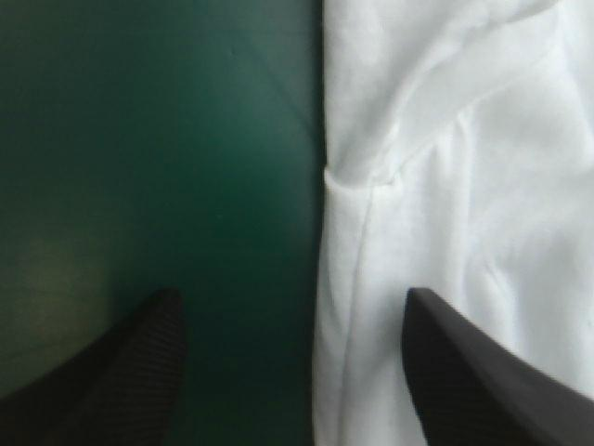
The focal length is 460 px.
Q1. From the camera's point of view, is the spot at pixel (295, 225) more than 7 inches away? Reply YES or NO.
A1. NO

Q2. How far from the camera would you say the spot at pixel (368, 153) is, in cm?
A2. Estimated at 12.7 centimeters.

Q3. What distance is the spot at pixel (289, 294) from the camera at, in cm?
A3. It's roughly 13.9 centimeters from the lens.

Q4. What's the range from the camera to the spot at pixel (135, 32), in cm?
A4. 13.6 centimeters, roughly.

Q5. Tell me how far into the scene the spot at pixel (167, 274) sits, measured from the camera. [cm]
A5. That's 13.7 centimeters.

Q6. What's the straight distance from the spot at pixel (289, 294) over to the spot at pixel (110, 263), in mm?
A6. Roughly 53 millimeters.

